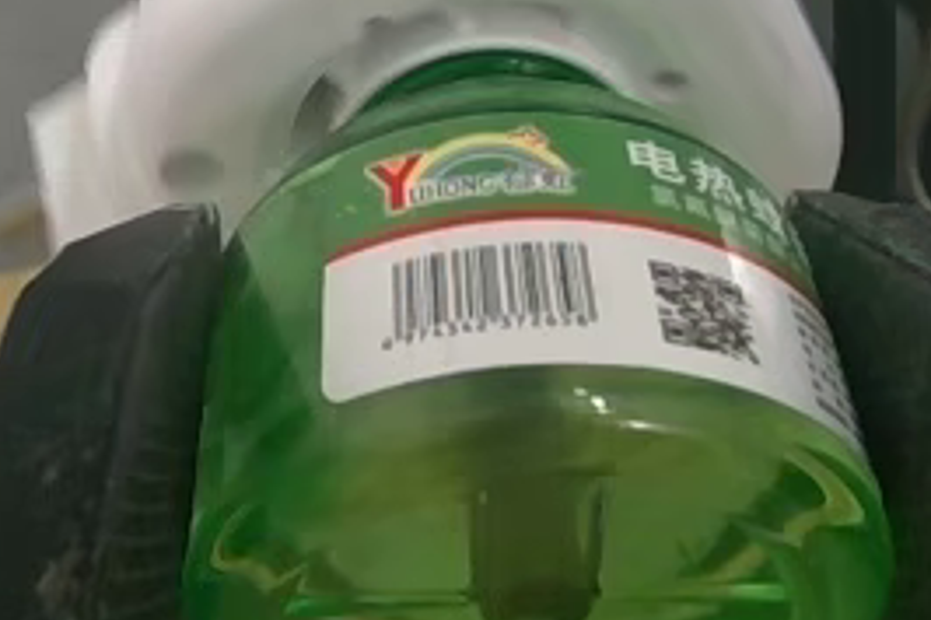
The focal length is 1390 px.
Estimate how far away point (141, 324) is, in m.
0.075
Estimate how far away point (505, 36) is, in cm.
10.6
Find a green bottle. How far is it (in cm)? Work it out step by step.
Pixel: (544, 506)
Endpoints: (212, 381), (862, 459)
Span in pixels = √((862 − 212)² + (459 − 381)²) = 655 px
Physical span ≈ 3.6 cm
Distance from the camera = focal length × physical span / span in pixels = 1390 × 3.6 / 655 = 7.6 cm
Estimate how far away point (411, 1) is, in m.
0.106
